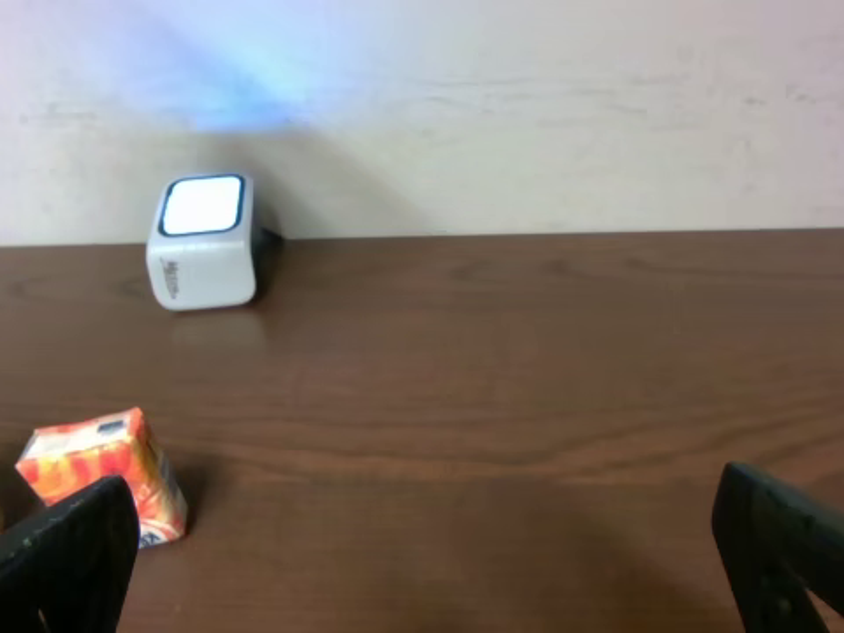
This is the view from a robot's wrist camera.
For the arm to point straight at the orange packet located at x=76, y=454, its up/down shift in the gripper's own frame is 9.1 cm down.
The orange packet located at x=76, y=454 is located 22.2 cm from the end effector's fingertips.
